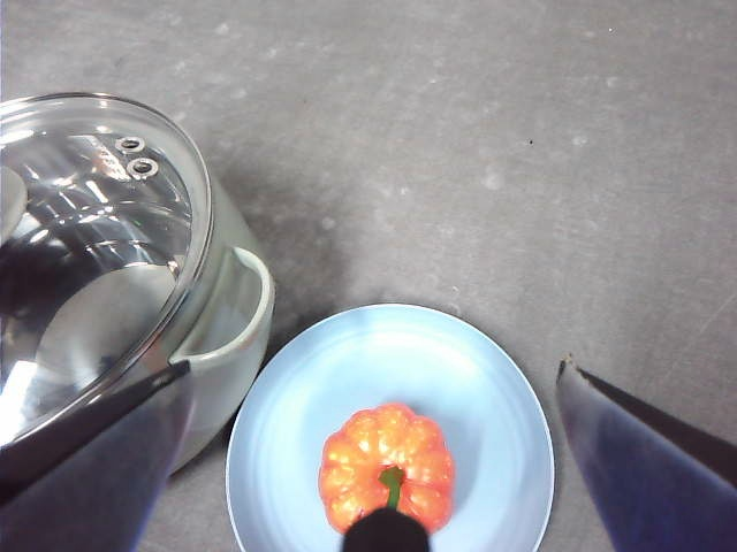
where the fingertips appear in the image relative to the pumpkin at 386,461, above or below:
above
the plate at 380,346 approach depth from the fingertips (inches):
8.4
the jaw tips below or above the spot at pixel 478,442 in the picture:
above
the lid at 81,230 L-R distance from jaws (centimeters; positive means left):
+21.7
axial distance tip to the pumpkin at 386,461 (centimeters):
11.3
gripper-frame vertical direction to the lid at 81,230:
down
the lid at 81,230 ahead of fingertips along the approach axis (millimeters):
255
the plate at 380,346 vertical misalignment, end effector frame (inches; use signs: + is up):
-4.4
